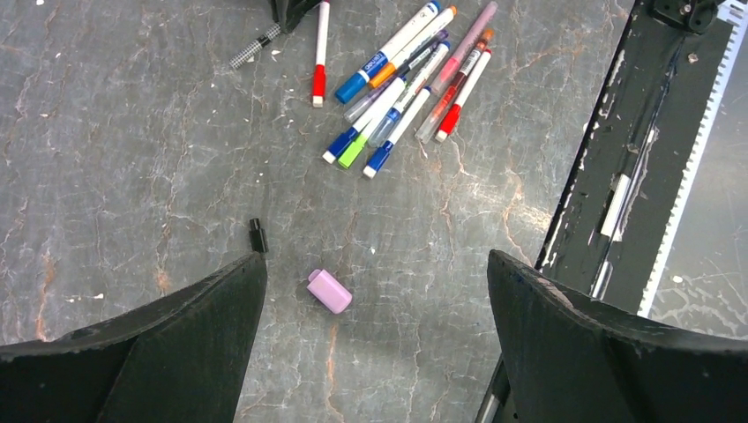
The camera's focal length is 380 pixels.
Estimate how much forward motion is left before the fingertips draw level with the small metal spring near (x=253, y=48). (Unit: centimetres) 28.6 centimetres from the fingertips.
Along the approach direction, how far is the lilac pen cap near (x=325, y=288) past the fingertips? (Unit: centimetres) Close to 9.0 centimetres.
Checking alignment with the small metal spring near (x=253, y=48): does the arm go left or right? That's left.
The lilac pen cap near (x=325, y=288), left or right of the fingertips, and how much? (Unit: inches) Maybe 1.9 inches left.
